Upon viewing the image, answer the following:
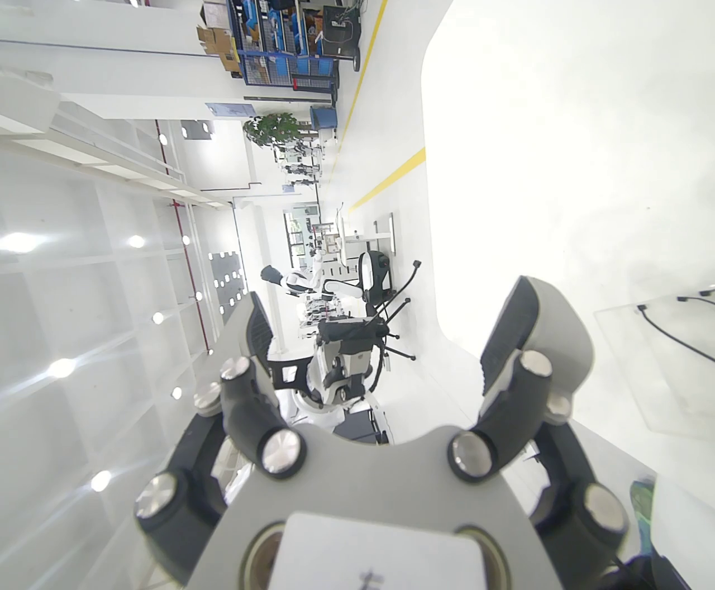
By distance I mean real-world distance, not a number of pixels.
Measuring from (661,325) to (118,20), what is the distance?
22.633 feet

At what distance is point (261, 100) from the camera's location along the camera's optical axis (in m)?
4.459

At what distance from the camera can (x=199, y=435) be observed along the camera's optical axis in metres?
0.072

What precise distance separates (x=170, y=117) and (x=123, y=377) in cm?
455.1

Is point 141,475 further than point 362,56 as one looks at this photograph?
Yes

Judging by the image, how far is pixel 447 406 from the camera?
6.876 ft

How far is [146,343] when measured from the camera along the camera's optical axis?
451.6cm

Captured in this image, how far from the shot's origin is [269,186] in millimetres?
6351

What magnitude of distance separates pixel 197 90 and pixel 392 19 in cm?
381.0

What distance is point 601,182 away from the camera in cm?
22.8

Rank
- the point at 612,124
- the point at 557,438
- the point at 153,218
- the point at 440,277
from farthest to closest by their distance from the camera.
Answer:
the point at 153,218
the point at 440,277
the point at 612,124
the point at 557,438

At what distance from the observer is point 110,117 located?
4.285m

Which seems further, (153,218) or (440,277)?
(153,218)

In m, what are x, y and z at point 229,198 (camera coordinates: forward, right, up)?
(6.422, -3.861, 2.019)

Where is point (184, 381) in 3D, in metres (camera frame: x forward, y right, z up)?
(5.207, -4.079, -2.202)

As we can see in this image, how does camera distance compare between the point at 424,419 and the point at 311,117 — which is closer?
the point at 424,419

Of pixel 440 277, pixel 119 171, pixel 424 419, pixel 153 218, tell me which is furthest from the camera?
pixel 153 218

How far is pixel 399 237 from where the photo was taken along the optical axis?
2693mm

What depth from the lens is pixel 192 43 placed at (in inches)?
157.95

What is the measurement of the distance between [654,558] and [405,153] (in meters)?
2.405

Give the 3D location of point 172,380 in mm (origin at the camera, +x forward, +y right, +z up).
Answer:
(4851, -4026, -2029)

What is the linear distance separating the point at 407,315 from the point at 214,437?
9.056 feet

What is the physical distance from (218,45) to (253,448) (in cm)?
577.7
